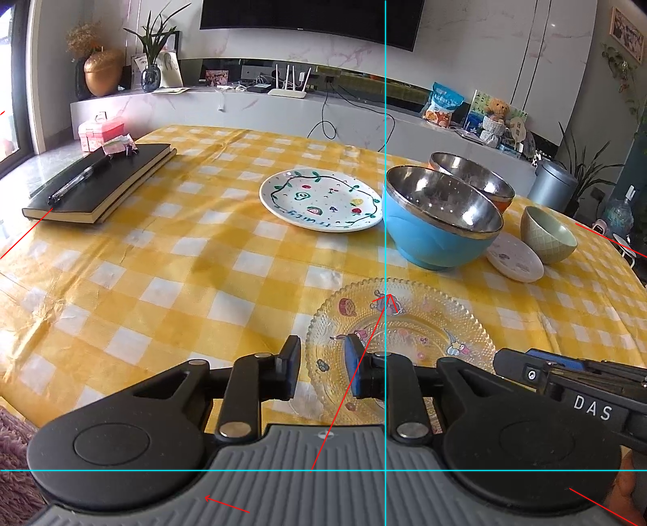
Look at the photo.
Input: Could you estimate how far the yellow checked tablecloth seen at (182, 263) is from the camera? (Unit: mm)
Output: approx. 235 mm
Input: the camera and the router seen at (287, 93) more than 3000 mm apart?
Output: no
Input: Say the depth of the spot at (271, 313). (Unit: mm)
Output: approx. 214 mm
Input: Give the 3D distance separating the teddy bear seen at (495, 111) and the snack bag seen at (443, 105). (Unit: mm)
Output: approx. 318 mm
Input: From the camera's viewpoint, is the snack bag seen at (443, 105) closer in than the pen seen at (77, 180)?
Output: no
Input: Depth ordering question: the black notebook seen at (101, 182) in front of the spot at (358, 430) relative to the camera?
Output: no
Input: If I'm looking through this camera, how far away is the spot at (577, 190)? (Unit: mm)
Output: approx. 1399 mm
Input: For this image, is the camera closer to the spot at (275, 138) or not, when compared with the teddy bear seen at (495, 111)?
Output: yes
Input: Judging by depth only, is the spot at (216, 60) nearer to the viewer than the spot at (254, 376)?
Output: no
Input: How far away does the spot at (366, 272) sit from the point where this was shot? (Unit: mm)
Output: approx. 267 mm
